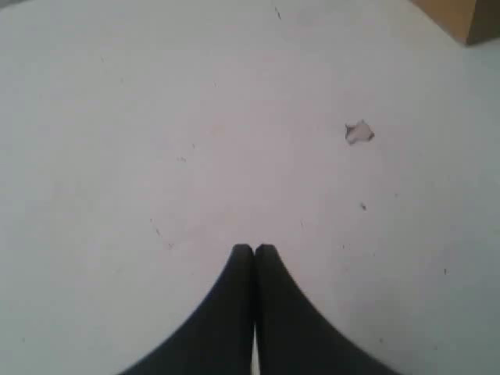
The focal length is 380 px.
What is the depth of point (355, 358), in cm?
6.3
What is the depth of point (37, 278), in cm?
25.7
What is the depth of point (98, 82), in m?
0.409
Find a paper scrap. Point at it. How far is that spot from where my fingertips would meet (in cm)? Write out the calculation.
Where the fingertips would meet: pixel (253, 272), depth ≈ 12.0 cm
Paper scrap: pixel (358, 133), depth ≈ 28.0 cm
Forward = object depth − fingertip depth = 28.0 − 12.0 = 16.0 cm
Right of the fingertips ≈ 7.9 cm
Down from the fingertips ≈ -5.9 cm
Total distance = √(forward² + right² + down²) = √(16.0² + 7.9² + (-5.9)²) = 18.8 cm
